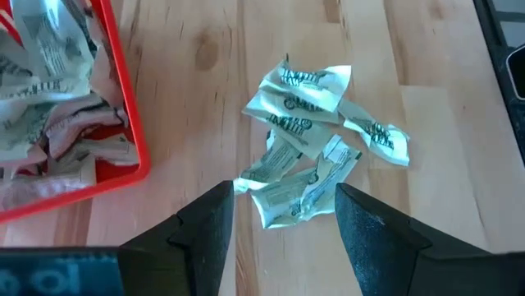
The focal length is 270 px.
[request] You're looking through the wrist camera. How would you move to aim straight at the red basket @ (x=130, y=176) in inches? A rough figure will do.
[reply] Translate 3 inches to the left and 0 inches up.
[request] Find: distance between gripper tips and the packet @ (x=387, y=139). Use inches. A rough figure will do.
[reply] My estimate: 5 inches.
